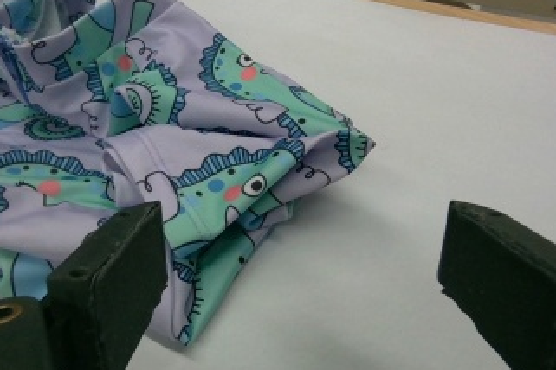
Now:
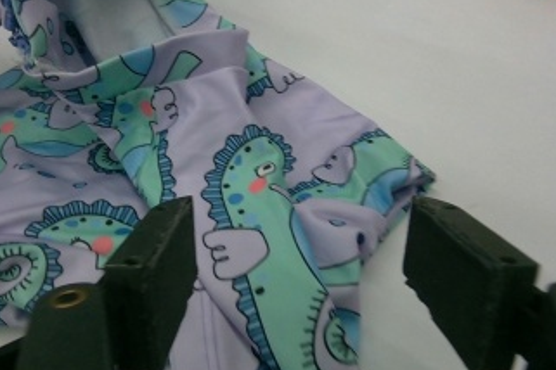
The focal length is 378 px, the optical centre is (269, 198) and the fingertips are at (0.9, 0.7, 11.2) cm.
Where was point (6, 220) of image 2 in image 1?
out of view
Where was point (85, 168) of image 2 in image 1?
[22, 135]
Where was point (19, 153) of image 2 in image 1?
out of view
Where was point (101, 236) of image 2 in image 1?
[47, 180]
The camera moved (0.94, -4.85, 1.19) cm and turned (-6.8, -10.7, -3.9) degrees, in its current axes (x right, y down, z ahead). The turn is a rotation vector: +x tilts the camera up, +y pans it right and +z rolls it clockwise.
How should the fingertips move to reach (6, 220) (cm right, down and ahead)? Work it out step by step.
Same point in image 1: out of view, so can't triangulate
Depth by eye ≈ 15.3 cm
Right of the camera ≈ -10.8 cm
Down from the camera ≈ 0.9 cm
From the fingertips = (right, down, depth) - fingertips = (-10.8, 0.9, 15.3) - (0.9, 0.7, 11.2) = (-11.7, 0.2, 4.1) cm
Between the fingers? no
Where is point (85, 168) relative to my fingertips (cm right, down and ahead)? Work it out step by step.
Same point in image 1: (22, 135)
Lens distortion: small
Corrected for the turn = (22, 135) rotated by (6.8, 10.7, 3.9) degrees = (113, 83)
Parallax in y = 83 - 168 = -85 px
Pixels from centre = 83 - 198 = -115 px
Depth = (focal length · move down - pixels from centre · move ahead) / parallax = (378 · (-4.85) - (-115) · 1.19) / (-85) = (-1833.3 - (-136.85)) / (-85) = -1696.45 / (-85) = 20.0 cm
Right of the camera = (x - centre x) · depth / focal length = (85 - 269) · 20.0 / 378 = -9.7 cm
Down from the camera = (y - centre y) · depth / focal length = (168 - 198) · 20.0 / 378 = -1.6 cm
From the fingertips = (right, down, depth) - fingertips = (-9.7, -1.6, 20.0) - (0.9, 0.7, 11.2) = (-10.6, -2.3, 8.8) cm
Between the fingers? no
